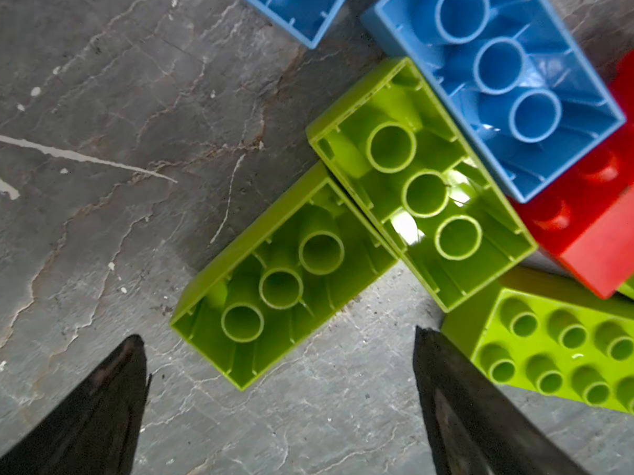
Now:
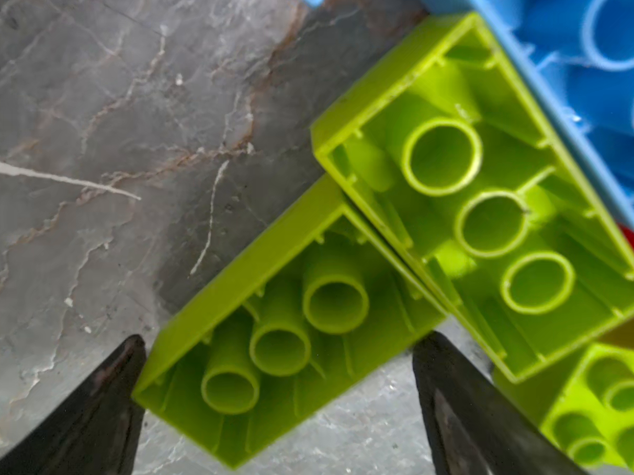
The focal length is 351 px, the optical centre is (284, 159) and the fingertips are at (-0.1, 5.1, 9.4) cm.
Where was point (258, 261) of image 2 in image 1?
[267, 221]
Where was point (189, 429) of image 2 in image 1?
[209, 353]
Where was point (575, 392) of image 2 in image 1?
[492, 326]
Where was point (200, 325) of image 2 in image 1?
[223, 268]
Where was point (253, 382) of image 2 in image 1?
[260, 314]
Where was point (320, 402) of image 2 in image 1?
[309, 330]
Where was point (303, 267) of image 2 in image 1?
[299, 224]
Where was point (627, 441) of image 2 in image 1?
[532, 366]
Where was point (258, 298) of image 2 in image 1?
[267, 245]
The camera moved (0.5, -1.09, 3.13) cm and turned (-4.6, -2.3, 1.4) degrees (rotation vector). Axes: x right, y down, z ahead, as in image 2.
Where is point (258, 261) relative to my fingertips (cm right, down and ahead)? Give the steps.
Match in image 1: (267, 221)
Lens distortion: small
Without the rotation = (267, 221) rotated by (4.6, 2.3, -1.4) degrees = (282, 192)
Disparity in y = 192 - 261 = -69 px
Pixels from centre = 192 - 159 = 33 px
Depth = (focal length * move down - pixels from centre * move ahead) / disparity = (351 * (-1.09) - 33 * 3.13) / (-69) = (-382.59 - 103.29) / (-69) = -485.88 / (-69) = 7.0 cm
Right of the camera = (x - centre x) * depth / focal length = (258 - 284) * 7.0 / 351 = -0.5 cm
Down from the camera = (y - centre y) * depth / focal length = (261 - 159) * 7.0 / 351 = 2.0 cm
From the fingertips = (right, down, depth) - fingertips = (-0.5, 2.0, 7.0) - (-0.1, 5.1, 9.4) = (-0.4, -3.1, -2.4) cm
Between the fingers? no
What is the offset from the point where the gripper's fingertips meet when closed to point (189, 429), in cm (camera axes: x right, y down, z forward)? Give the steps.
Match in image 1: (209, 353)
Lens distortion: small
Without the rotation = (209, 353) rotated by (4.6, 2.3, -1.4) degrees = (230, 318)
Disparity in y = 318 - 429 = -111 px
Pixels from centre = 318 - 159 = 159 px
Depth = (focal length * move down - pixels from centre * move ahead) / disparity = (351 * (-1.09) - 159 * 3.13) / (-111) = (-382.59 - 497.67) / (-111) = -880.26 / (-111) = 7.9 cm
Right of the camera: about -2.2 cm
Down from the camera: about 5.7 cm
From the fingertips = (right, down, depth) - fingertips = (-2.2, 5.7, 7.9) - (-0.1, 5.1, 9.4) = (-2.1, 0.6, -1.5) cm
Between the fingers? maybe
